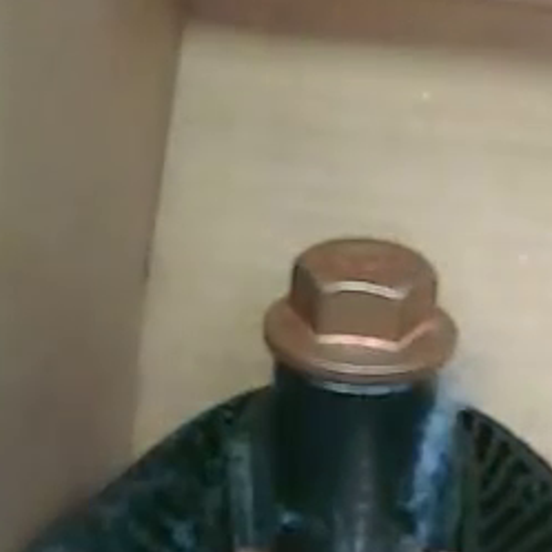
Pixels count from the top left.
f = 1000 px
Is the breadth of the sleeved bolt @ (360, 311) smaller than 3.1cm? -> Yes
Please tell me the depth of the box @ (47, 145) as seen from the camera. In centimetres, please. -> 9cm
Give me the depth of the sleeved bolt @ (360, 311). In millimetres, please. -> 104mm
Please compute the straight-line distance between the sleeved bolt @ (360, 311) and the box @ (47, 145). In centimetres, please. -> 4cm
